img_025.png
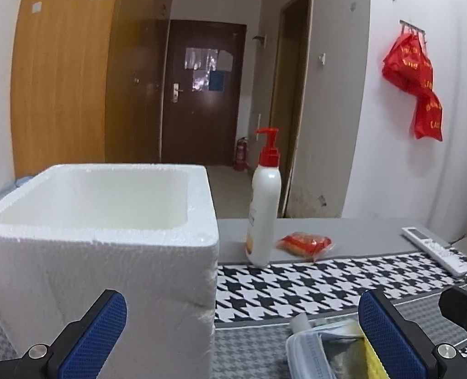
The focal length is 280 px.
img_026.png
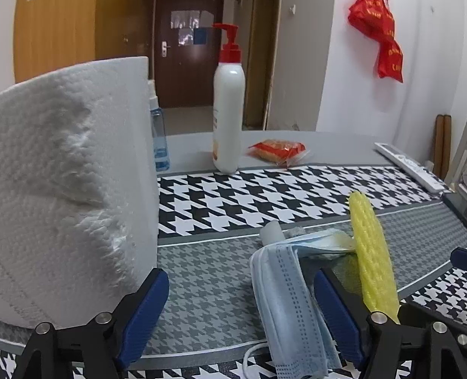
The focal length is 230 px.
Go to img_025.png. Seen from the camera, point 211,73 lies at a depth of 11.8 ft.
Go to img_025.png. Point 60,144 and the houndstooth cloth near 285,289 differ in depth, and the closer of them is the houndstooth cloth near 285,289.
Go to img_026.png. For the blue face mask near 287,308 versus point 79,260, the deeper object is the blue face mask near 287,308.
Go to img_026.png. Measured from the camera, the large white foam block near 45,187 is 0.2 ft away.
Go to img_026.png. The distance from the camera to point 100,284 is 0.3 ft.
